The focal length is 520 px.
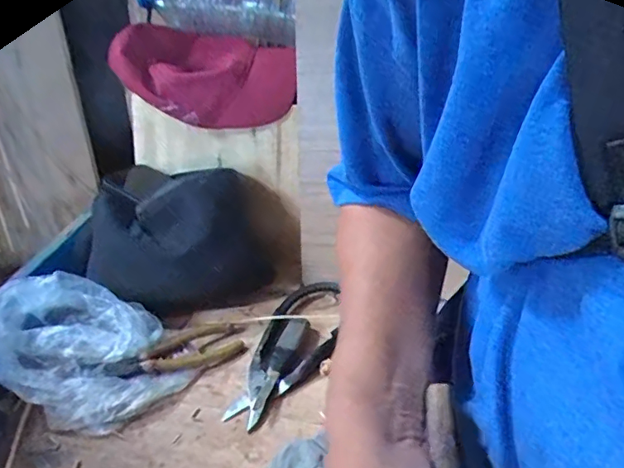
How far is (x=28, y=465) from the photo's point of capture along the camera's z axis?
497 mm

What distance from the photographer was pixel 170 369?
57.3cm

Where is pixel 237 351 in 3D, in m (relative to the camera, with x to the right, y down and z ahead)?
(-0.087, 0.138, 0.609)

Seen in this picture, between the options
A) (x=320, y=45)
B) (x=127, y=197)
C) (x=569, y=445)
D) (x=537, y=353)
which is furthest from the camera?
(x=127, y=197)

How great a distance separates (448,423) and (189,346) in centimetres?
39.2

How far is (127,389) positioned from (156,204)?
20.9cm

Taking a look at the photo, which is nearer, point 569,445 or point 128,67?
point 569,445

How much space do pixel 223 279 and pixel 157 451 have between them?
0.264 meters

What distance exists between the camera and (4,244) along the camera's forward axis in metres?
0.958

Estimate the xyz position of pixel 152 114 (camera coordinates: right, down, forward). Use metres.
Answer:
(-0.226, -0.169, 0.739)

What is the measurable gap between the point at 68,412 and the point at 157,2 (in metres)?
0.576

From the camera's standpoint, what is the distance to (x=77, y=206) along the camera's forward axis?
967 mm

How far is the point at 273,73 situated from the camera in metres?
0.710

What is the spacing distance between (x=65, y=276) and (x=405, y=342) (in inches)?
17.75

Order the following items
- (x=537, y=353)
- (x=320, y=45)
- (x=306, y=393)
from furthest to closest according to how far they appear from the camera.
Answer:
(x=320, y=45)
(x=306, y=393)
(x=537, y=353)

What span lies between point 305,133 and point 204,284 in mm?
243

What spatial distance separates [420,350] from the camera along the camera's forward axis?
0.312m

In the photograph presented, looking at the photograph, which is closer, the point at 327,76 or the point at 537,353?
the point at 537,353

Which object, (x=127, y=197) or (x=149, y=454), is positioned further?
(x=127, y=197)

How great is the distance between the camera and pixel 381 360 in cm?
29.5

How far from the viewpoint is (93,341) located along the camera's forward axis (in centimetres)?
57.7

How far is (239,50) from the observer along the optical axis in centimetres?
72.4

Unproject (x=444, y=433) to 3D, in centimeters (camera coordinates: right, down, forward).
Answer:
(7.0, 10.6, 27.6)
